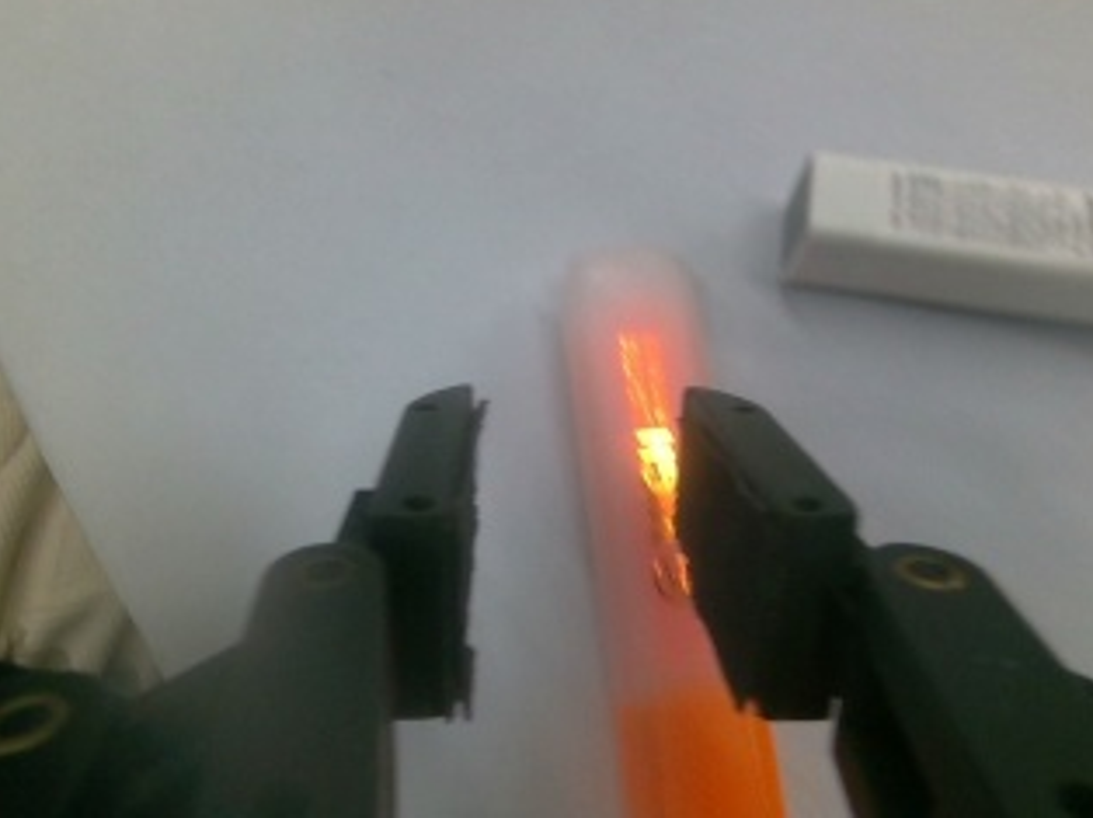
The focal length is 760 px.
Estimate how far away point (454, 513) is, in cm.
7.5
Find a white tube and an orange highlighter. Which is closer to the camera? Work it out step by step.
White tube: at (1021, 248), depth ≈ 13.4 cm
Orange highlighter: at (697, 757), depth ≈ 9.9 cm
Depths: 9.9 < 13.4
Closer to the camera: orange highlighter
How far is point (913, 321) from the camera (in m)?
0.152
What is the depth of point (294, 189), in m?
0.164
